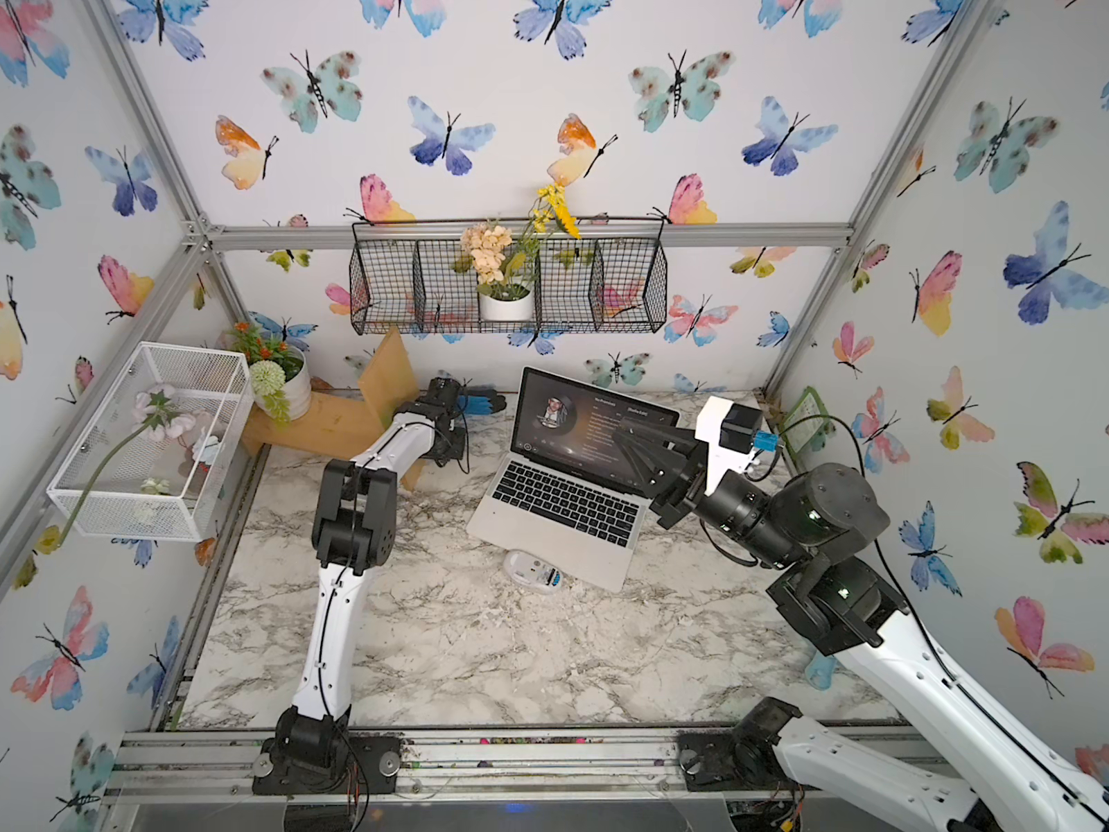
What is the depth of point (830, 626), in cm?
45.9
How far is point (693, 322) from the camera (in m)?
1.117
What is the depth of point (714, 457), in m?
0.464
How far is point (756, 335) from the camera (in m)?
1.149
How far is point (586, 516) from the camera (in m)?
1.011
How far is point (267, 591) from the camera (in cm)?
92.4
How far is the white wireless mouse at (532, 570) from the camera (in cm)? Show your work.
True span ~ 10.8 cm
Edges: (504, 558), (561, 581)
Span in the image = sqrt((561 - 504)**2 + (581 - 558)**2) = 61 px
Focal length ~ 520 px
Depth = focal length * true span / span in the image = 520 * 10.8 / 61 = 92.1 cm
